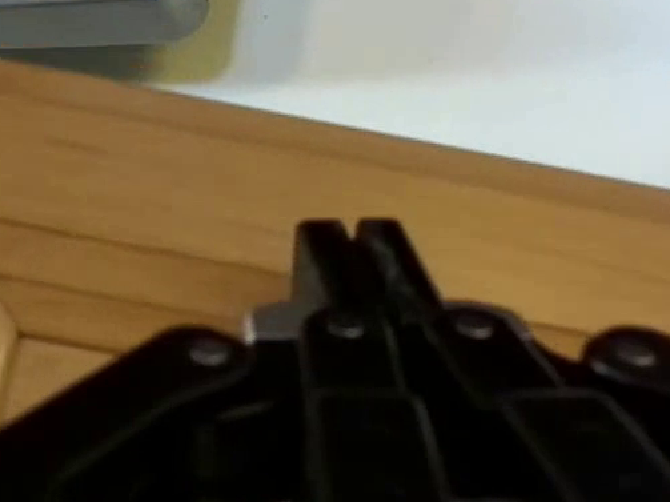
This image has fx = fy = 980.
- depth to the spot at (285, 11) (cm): 70.9
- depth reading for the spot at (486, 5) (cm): 68.5
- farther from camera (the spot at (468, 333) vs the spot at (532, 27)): spot at (532, 27)
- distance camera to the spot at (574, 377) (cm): 13.0
